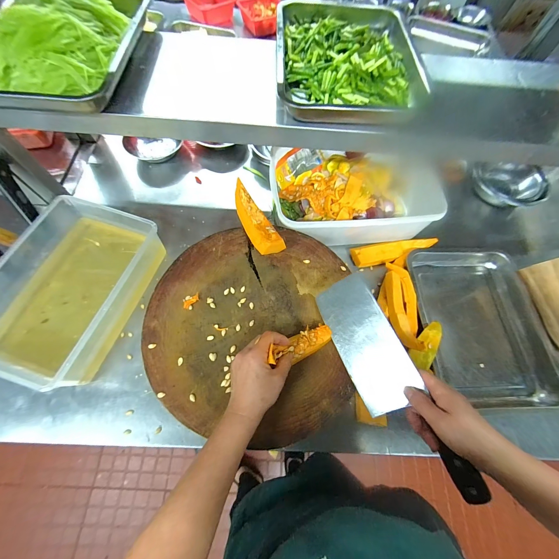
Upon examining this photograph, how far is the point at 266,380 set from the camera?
0.35m

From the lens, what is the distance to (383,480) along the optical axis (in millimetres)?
595

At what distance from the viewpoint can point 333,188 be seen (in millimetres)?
605

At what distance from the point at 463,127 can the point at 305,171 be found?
358mm

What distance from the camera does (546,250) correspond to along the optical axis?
2.459ft

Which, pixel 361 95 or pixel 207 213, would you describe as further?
pixel 207 213

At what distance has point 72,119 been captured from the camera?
18.37 inches

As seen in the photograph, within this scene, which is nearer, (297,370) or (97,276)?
(297,370)

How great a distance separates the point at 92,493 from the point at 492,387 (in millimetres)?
1514

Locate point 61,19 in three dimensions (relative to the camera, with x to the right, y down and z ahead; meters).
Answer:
(-0.351, -0.420, 0.414)

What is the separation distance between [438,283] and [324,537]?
557 mm

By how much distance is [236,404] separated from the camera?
0.34 m

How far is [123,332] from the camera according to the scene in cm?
54.0

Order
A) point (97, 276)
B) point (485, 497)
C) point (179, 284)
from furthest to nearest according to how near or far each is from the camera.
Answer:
point (97, 276) > point (179, 284) > point (485, 497)

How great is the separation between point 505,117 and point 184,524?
32.18 inches

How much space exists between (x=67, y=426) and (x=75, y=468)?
3.296 feet

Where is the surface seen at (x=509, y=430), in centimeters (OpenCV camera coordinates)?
(45.9, 30.2, 51.2)

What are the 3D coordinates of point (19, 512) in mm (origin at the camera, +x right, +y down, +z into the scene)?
(-1144, 1025, 1128)

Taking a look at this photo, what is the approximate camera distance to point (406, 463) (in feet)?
1.96

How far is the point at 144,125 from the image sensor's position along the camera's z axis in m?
0.46

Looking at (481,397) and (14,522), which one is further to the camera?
(14,522)

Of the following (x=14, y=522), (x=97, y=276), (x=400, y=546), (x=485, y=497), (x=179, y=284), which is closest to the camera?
(x=400, y=546)

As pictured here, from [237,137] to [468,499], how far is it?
0.64 meters
